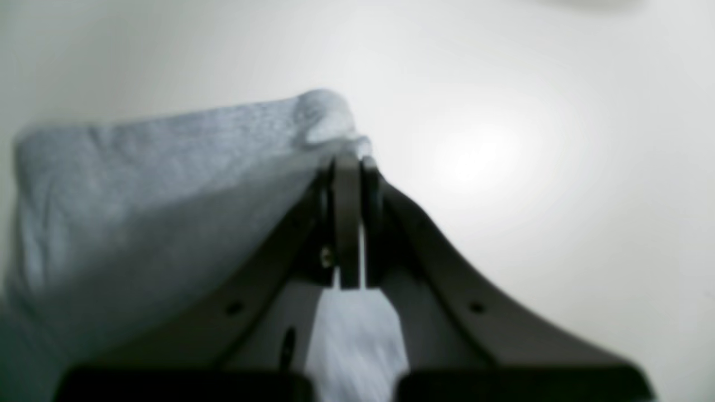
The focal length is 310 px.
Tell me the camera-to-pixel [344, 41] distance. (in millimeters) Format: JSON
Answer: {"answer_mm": 184}
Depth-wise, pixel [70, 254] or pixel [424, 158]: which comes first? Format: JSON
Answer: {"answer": "pixel [70, 254]"}
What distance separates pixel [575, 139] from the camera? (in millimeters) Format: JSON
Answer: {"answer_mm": 230}
